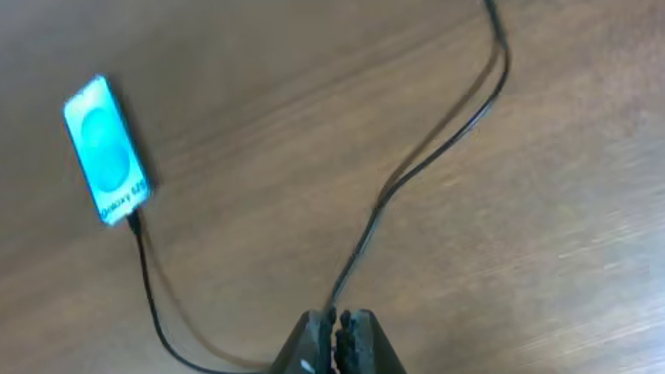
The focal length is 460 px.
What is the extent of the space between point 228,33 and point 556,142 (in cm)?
31.0

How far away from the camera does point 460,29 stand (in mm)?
363

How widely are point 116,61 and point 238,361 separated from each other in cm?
34.0

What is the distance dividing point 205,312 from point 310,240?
12.2 cm

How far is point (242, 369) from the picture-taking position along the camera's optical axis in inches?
15.81

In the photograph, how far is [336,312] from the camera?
373 millimetres

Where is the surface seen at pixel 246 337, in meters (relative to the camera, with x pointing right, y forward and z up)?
(-0.074, 0.403, -0.130)

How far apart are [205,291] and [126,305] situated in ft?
0.310

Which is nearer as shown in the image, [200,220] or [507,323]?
[507,323]

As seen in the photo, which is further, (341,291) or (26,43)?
(26,43)

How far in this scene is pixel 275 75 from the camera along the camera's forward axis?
1.376ft

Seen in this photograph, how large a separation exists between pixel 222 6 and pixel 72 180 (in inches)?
9.86

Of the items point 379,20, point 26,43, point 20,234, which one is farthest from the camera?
point 26,43

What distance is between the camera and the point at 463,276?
34.6cm

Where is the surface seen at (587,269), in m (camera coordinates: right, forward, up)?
(0.175, 0.318, -0.057)

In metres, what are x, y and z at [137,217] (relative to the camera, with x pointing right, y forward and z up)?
(-0.195, 0.459, -0.030)

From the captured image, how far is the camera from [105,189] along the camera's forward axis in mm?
470

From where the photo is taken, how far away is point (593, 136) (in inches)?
12.73

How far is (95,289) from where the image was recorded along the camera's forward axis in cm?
46.9

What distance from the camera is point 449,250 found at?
351mm

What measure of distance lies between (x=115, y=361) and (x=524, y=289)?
381mm

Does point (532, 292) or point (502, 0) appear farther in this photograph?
point (502, 0)

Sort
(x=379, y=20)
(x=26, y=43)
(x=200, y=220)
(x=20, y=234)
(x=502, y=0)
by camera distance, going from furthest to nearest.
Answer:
(x=26, y=43) > (x=20, y=234) > (x=200, y=220) > (x=379, y=20) > (x=502, y=0)
